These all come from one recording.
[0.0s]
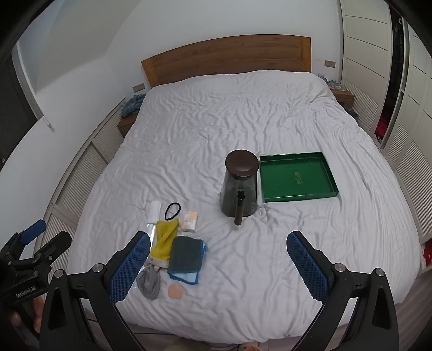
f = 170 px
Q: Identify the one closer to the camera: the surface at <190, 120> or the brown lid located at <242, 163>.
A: the brown lid located at <242, 163>
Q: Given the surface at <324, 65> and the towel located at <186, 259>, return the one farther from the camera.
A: the surface at <324, 65>
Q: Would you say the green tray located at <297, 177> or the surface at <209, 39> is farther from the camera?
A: the surface at <209, 39>
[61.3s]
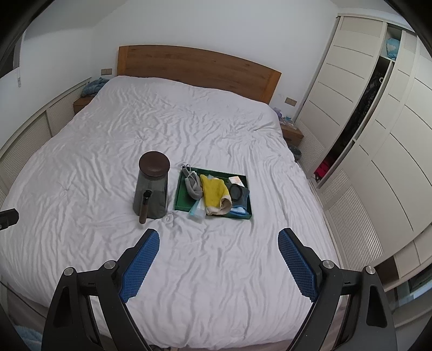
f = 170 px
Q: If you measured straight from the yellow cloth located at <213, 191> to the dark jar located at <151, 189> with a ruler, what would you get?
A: 9.9 inches
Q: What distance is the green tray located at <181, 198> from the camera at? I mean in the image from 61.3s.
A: 24.4 inches
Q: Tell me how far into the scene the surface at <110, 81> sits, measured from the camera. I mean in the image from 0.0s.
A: 56.6 inches
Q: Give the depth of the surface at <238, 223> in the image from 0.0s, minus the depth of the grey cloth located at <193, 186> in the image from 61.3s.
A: -5.3 inches
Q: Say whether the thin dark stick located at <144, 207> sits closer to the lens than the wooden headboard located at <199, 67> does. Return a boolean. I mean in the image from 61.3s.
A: true
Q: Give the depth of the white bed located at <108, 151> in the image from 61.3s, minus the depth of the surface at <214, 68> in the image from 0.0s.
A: -29.5 inches
